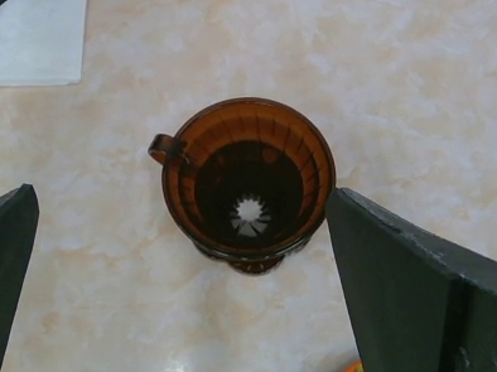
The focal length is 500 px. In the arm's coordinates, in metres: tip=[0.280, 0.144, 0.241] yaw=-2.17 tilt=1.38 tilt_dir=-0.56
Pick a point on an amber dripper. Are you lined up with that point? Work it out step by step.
Amber dripper: at (249, 177)
Where the gripper would land, going straight down: (233, 315)
Error right in the image ≈ 0.015 m
Error up in the image ≈ 0.096 m
Image right, in the arm's axes = (cos(yaw), sin(yaw)) = (cos(-2.17), sin(-2.17)) = (-0.564, -0.826)
Image up, in the arm's axes = (-sin(yaw), cos(yaw)) = (0.826, -0.564)
Move = error right × image right + error up × image up = 0.015 × (-0.564, -0.826) + 0.096 × (0.826, -0.564) = (0.071, -0.067) m
New position = tip + move = (0.280, 0.144) + (0.071, -0.067) = (0.351, 0.077) m
Length of the move = √(0.071² + (-0.067)²) = 0.098 m
Lined up (within 0.02 m)? 0.098 ≥ 0.02, so no
